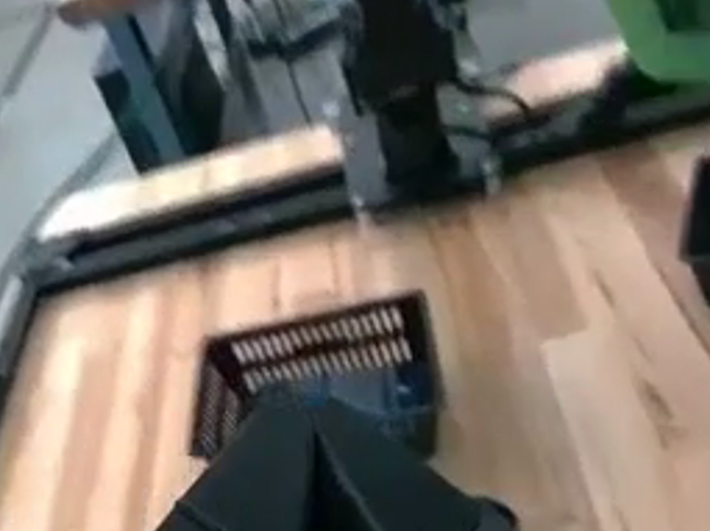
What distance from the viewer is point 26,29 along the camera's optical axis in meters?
4.754

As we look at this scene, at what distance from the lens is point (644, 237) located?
67.4cm

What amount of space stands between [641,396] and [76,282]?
0.501 m

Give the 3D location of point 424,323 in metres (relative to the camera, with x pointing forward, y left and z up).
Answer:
(0.588, -0.042, -0.038)

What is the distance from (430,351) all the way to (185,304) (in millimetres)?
269

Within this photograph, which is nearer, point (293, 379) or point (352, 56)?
point (293, 379)

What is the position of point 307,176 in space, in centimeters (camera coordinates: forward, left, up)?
(83.3, 4.6, 8.1)

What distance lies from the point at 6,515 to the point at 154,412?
0.419ft

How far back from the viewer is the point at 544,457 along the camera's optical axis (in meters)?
0.537

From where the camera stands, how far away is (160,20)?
2136 mm

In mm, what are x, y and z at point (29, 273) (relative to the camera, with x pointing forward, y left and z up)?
(826, 311, -7)

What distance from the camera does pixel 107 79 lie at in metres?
2.247

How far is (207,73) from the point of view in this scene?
2584 millimetres

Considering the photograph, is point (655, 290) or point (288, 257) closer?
point (655, 290)

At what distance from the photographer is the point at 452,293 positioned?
679 mm

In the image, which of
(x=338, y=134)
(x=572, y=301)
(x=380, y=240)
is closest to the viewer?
(x=572, y=301)

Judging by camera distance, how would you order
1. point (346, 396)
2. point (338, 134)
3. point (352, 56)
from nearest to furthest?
point (346, 396) → point (352, 56) → point (338, 134)

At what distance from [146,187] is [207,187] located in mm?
78

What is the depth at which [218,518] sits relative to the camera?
7.2cm

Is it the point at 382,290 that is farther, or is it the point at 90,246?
the point at 90,246

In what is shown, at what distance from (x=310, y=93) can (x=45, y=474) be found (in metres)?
2.167

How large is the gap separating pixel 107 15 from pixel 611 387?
1.442 meters

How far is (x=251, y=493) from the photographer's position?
0.253ft
